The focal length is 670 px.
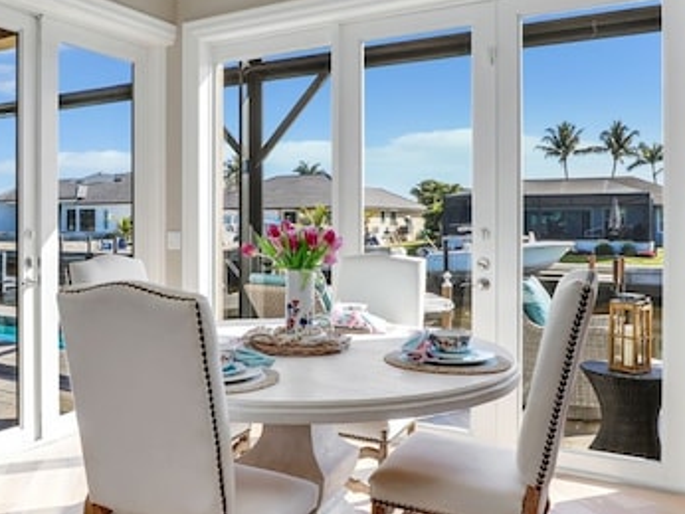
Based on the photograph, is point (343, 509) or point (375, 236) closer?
point (343, 509)

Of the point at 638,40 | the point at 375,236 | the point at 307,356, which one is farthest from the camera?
the point at 375,236

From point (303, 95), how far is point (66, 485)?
7.81 ft

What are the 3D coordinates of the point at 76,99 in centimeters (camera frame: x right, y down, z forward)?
(-146, -86, 349)

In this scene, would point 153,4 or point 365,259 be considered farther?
point 153,4

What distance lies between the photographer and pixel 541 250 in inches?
130

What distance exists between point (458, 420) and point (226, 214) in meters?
1.76

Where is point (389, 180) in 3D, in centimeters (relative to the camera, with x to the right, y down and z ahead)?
(23, -40, 359)

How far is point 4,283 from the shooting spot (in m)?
3.16

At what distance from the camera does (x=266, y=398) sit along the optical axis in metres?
1.64

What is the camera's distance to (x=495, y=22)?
3.29 meters

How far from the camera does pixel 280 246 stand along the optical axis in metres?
2.27

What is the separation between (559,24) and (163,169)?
228cm

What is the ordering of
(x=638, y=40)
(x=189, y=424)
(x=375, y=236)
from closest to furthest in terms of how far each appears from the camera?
(x=189, y=424) → (x=638, y=40) → (x=375, y=236)

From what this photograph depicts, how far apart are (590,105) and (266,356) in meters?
2.00

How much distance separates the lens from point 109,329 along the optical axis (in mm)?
1471

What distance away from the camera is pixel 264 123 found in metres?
3.98

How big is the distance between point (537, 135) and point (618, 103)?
1.14 feet

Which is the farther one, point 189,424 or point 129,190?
point 129,190

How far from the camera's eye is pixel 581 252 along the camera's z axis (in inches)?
128

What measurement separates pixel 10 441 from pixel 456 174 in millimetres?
2569

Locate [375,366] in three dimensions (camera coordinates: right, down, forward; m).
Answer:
(0.08, 0.32, 2.00)

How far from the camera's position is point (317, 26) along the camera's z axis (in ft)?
12.2
